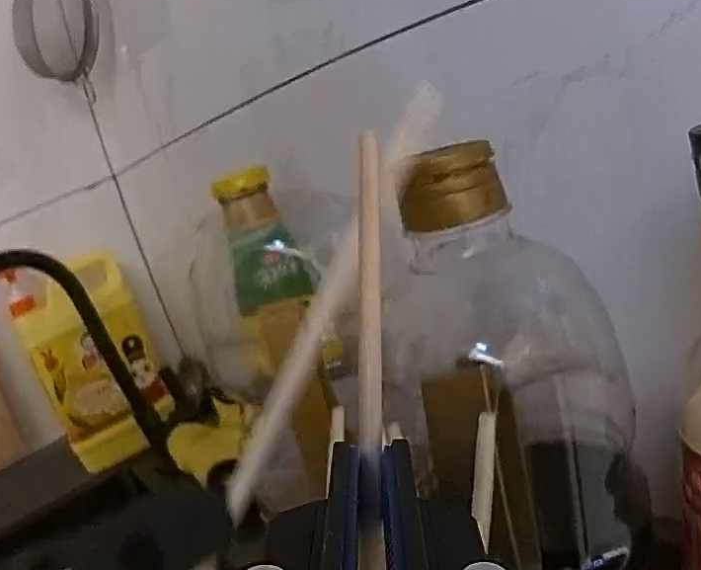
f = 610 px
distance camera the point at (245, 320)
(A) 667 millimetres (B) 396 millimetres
(B)
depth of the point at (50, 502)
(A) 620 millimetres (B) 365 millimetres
(A)
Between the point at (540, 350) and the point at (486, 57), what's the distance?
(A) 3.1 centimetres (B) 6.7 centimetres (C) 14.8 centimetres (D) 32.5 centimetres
(C)
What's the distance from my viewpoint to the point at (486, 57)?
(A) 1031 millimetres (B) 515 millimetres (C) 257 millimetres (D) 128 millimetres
(C)
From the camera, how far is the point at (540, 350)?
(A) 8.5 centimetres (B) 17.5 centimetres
(B)
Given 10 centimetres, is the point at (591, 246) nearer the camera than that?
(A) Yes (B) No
(B)
